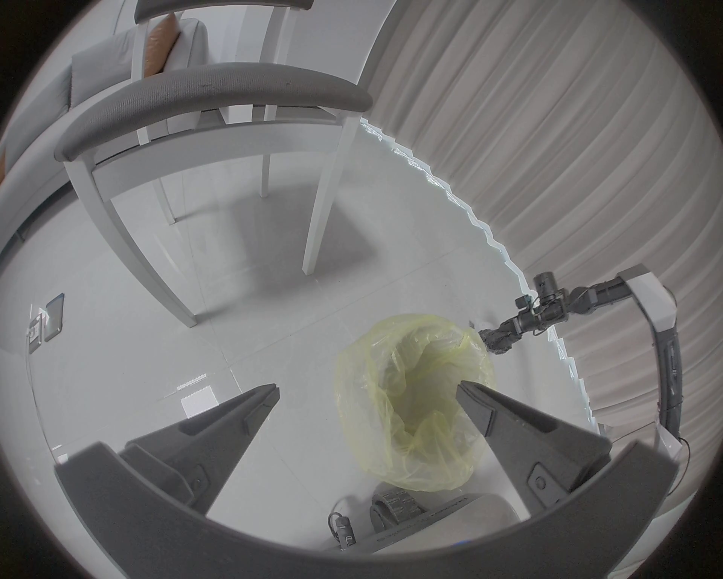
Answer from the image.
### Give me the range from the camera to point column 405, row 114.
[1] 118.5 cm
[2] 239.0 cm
1

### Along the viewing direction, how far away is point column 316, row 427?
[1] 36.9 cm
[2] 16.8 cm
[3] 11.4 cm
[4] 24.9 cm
1

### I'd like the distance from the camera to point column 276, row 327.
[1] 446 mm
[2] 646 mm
1

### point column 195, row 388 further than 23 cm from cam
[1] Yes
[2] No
1

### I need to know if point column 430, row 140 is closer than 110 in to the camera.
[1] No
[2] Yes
2

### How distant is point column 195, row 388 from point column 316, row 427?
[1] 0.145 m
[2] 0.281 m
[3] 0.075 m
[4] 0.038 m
2

